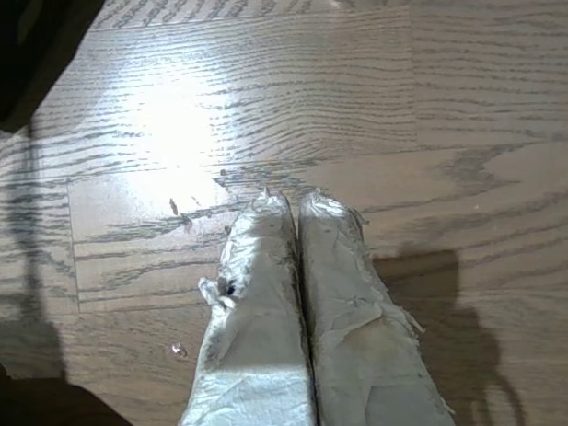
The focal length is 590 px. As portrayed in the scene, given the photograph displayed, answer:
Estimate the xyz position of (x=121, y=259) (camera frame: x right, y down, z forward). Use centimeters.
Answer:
(-15.7, 4.4, 55.6)

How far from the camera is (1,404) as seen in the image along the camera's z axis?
0.556 m

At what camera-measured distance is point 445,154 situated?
21.92 inches

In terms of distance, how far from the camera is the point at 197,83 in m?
0.556

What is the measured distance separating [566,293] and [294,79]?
1.044 feet

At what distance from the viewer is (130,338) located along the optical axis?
0.557 meters

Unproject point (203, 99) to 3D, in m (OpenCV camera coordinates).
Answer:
(-0.076, -0.105, 0.556)

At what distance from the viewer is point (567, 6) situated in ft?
1.829

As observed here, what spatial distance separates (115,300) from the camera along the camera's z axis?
21.92 inches

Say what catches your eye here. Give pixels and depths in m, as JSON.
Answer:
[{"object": "bag", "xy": [2, 0], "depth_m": 0.446}]

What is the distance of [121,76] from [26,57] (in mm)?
85

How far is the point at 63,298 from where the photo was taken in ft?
1.824

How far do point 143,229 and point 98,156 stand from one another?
3.17 inches

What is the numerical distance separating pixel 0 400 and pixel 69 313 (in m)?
0.114

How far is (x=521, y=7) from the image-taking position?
558 mm
